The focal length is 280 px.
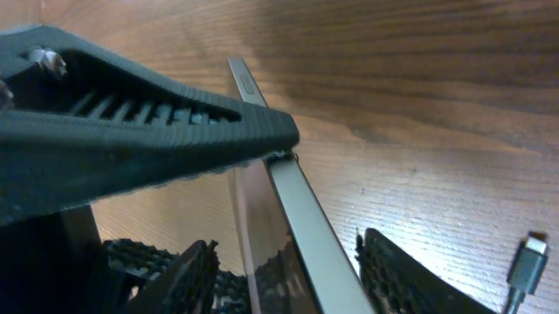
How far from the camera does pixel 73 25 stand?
538mm

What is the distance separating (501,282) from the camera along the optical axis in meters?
0.161

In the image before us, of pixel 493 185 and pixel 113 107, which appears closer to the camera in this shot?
pixel 113 107

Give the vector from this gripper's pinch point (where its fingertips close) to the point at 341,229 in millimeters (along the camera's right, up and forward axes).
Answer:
(50, -23, 124)

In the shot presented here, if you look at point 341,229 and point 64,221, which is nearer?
point 64,221

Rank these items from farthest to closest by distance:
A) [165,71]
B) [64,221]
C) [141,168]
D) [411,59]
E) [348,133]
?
1. [165,71]
2. [348,133]
3. [411,59]
4. [64,221]
5. [141,168]

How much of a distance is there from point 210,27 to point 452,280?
0.312m

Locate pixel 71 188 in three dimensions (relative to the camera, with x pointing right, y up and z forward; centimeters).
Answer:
(-3.8, -0.6, 5.1)

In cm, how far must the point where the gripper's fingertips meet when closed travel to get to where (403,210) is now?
13.0

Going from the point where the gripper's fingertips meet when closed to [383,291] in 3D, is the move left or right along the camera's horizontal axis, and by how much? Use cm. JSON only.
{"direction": "right", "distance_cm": 2.7}

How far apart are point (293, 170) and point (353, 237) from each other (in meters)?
0.162

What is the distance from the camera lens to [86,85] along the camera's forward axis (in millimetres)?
77

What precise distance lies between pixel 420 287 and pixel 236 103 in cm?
6.3

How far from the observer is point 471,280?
0.555 ft

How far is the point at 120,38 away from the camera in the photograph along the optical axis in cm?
42.5

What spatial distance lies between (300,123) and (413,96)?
3.52 inches

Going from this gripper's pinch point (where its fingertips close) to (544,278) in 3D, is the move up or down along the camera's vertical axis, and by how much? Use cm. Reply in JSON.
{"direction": "down", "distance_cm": 3.1}

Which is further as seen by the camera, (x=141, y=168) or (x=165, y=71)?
(x=165, y=71)

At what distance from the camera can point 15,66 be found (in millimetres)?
64

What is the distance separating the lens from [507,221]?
0.523 feet

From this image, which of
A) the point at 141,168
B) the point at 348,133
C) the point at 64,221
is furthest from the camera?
the point at 348,133

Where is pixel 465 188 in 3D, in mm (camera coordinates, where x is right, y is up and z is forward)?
(115, -20, 171)

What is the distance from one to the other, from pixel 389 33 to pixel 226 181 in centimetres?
19.6

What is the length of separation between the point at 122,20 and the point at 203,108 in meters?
0.451

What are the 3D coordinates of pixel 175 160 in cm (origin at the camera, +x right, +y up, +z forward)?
(-2.1, -0.1, 6.0)

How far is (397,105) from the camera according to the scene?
0.194m

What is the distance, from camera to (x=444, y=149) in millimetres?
178
